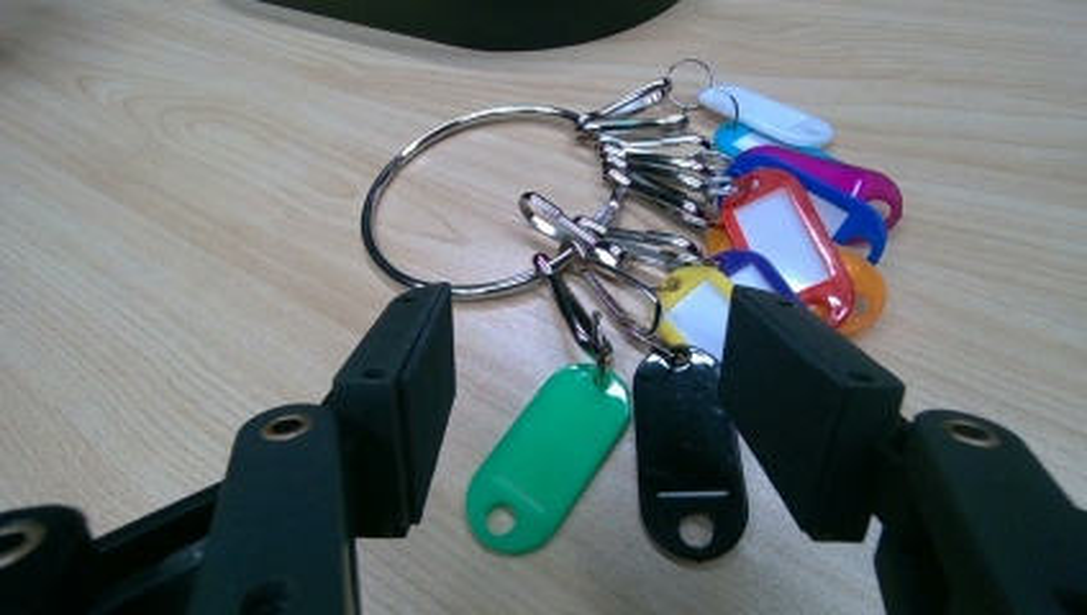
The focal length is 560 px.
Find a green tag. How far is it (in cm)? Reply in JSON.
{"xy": [537, 470], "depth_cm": 12.0}
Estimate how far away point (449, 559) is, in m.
0.12
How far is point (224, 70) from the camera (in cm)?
25.9
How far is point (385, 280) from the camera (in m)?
0.17
